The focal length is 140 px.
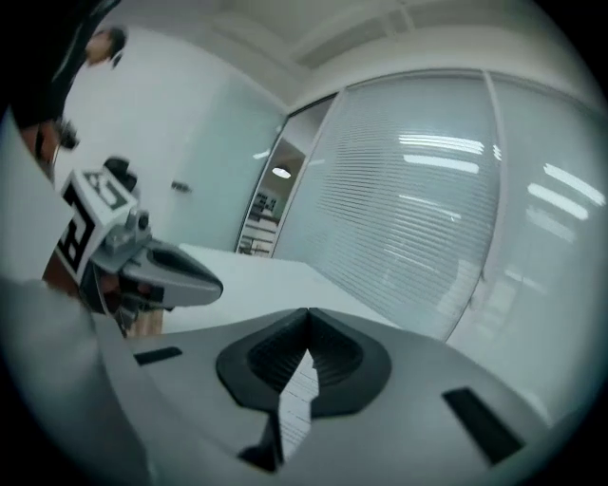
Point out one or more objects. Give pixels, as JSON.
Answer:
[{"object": "book", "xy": [295, 408]}]

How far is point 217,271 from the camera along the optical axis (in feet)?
1.17

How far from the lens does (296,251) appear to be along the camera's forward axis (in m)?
0.86

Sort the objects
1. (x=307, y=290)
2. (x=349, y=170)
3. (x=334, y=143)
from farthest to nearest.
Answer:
(x=334, y=143) > (x=349, y=170) > (x=307, y=290)

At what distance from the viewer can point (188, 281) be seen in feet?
0.36

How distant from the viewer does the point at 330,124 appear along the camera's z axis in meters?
0.90

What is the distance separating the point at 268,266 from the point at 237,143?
1463mm

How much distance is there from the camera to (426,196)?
1.444ft

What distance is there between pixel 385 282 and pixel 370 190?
16.14 inches

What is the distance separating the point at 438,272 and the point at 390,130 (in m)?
0.70

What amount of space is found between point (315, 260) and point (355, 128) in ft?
2.75

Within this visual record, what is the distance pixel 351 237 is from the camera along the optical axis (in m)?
0.64

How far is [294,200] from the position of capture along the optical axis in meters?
0.98

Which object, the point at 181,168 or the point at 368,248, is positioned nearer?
the point at 368,248

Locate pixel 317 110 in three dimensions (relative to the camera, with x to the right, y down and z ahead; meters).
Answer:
(0.112, -1.360, 1.215)

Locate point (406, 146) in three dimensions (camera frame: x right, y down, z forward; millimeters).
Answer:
(455, -424, 512)

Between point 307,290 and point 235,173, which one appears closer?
point 307,290

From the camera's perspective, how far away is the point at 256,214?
6.697ft
